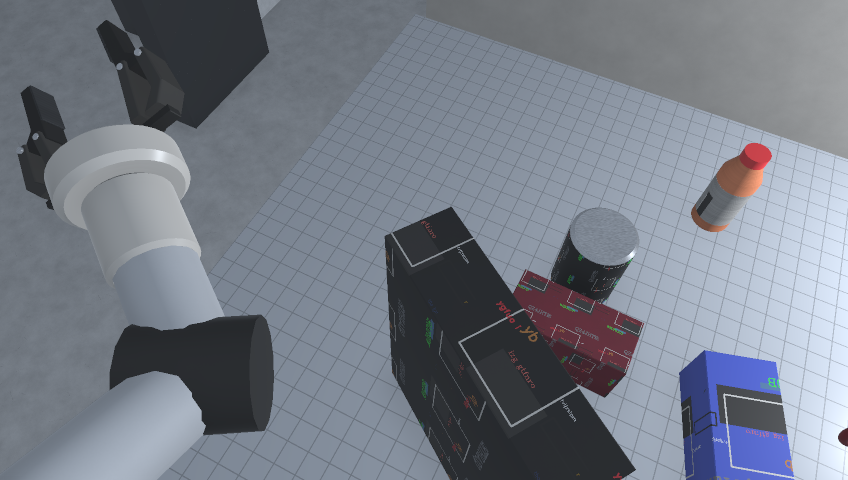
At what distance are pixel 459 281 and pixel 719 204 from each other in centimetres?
47.6

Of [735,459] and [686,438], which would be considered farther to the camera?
[686,438]

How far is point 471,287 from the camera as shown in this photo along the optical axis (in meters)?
0.40

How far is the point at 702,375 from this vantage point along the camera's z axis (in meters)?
0.60

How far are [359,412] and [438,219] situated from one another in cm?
29.5

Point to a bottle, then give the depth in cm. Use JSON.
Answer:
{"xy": [731, 188], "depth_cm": 70.3}

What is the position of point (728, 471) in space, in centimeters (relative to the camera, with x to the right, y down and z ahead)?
(28.0, 21.3, 54.5)

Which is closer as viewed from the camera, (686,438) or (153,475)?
(153,475)

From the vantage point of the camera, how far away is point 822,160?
0.84 metres

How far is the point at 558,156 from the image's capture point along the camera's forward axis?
83.5cm

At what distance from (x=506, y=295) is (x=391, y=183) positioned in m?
0.43

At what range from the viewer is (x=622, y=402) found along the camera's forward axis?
0.65 metres

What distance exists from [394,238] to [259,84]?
6.337 feet

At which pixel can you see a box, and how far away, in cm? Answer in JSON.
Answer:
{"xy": [580, 332], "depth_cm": 60.9}

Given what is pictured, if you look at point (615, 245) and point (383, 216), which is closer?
point (615, 245)

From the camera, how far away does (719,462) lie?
54.9 cm

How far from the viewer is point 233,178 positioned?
1936 mm

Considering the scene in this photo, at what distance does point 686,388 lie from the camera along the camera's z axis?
0.64 meters

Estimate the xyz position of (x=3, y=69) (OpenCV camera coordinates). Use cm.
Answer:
(-154.7, -62.7, 218.0)
